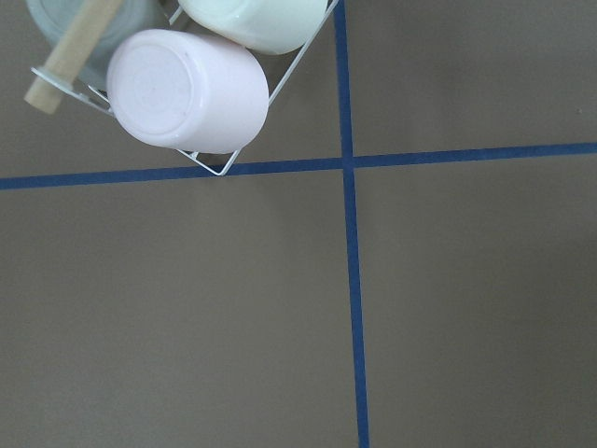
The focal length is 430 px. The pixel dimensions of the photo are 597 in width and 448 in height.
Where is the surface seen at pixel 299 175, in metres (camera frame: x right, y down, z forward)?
(0.001, -0.045, 0.383)

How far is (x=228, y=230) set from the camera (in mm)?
385

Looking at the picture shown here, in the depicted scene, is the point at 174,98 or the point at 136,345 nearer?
the point at 174,98

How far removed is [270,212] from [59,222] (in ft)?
0.612

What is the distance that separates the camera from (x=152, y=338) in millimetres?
391

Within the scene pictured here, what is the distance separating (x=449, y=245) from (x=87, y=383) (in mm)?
350

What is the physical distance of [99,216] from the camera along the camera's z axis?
15.03 inches

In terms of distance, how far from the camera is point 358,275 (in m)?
0.390

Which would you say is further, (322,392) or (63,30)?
(322,392)

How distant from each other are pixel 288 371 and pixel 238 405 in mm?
56

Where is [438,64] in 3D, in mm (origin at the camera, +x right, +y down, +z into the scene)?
(122, -141, 378)

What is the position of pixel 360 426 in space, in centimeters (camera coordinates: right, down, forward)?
(5.7, 18.4, 40.0)

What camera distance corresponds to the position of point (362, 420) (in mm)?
400

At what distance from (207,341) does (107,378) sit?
0.097m

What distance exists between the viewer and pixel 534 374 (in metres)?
0.399

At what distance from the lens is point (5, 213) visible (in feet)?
1.247

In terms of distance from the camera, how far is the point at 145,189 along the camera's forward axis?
381 mm

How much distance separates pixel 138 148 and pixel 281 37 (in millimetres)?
180

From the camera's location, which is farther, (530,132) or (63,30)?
(530,132)

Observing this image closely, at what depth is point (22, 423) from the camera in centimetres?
39.4

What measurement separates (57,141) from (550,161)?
1.424 ft
